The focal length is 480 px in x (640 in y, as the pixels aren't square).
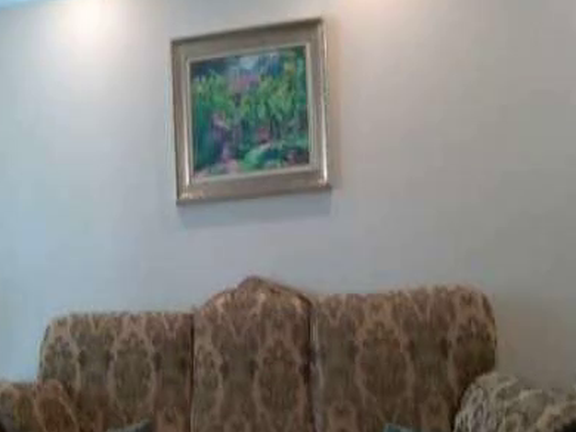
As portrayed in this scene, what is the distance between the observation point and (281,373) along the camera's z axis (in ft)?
6.604

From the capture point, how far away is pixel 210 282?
2.401 m

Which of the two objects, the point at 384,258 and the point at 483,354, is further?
the point at 384,258

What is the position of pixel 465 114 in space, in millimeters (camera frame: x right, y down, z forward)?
(836, -356, 2422)

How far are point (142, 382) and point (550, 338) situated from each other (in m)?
1.865

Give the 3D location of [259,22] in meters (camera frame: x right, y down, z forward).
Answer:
(-0.158, -0.739, 2.536)

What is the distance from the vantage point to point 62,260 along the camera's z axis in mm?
2450

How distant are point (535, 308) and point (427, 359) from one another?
0.680 meters

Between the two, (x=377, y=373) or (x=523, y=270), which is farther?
(x=523, y=270)

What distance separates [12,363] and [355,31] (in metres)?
2.210

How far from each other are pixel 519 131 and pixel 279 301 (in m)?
1.280

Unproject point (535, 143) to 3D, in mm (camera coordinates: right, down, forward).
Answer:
(1142, -244, 2389)

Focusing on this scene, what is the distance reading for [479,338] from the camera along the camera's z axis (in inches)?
78.44

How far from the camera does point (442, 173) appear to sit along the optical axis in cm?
240.4

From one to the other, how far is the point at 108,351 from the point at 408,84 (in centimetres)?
171.6

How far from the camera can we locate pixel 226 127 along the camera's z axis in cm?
247.9

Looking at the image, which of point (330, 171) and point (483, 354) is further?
point (330, 171)

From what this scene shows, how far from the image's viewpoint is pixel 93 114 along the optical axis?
2.543 m

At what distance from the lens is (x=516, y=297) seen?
2323mm

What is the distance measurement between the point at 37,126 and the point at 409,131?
1.967 m

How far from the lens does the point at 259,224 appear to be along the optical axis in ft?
7.971
